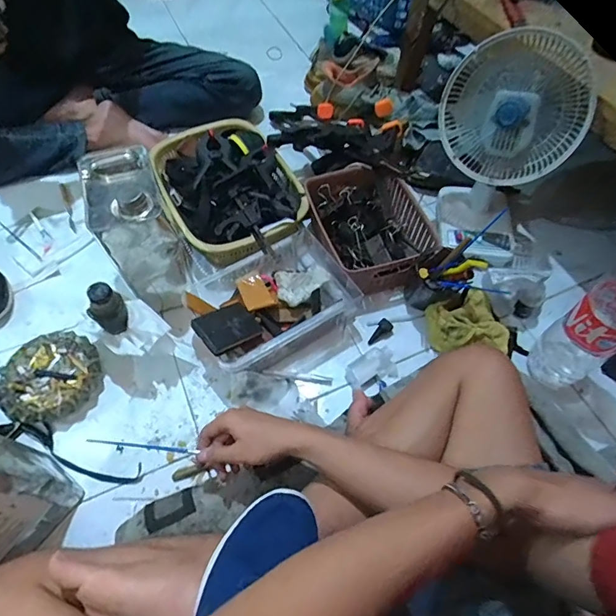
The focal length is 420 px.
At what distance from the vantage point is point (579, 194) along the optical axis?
3.107ft

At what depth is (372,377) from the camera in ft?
2.352

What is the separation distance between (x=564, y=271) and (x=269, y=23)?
1.136 m

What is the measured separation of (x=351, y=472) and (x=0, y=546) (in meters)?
0.441

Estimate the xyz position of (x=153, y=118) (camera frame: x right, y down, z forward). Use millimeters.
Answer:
(-373, -456, 1021)

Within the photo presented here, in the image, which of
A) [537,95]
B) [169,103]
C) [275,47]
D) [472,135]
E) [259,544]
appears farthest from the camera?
[275,47]

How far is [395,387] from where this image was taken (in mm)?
679

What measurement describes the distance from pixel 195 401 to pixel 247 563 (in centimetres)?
33.0

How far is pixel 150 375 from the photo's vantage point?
71.3cm

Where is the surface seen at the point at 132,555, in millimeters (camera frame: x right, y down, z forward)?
(-198, 279, 482)

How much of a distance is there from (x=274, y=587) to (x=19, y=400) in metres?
0.577

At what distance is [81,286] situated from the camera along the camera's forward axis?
0.792m

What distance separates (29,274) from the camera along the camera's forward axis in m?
0.811

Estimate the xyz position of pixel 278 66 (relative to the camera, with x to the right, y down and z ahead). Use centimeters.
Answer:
(-8.3, -67.8, 118.5)

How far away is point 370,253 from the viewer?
75.1 centimetres

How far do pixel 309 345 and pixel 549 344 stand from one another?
15.90 inches

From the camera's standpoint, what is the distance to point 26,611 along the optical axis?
44.3cm

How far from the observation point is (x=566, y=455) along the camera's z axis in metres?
0.598

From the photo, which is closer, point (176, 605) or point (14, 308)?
point (176, 605)

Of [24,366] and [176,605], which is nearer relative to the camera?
[176,605]

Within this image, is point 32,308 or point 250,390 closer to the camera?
point 250,390

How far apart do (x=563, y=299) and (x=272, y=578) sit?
2.475 feet

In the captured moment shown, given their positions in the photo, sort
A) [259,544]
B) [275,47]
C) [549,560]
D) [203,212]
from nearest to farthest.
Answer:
[549,560] < [259,544] < [203,212] < [275,47]
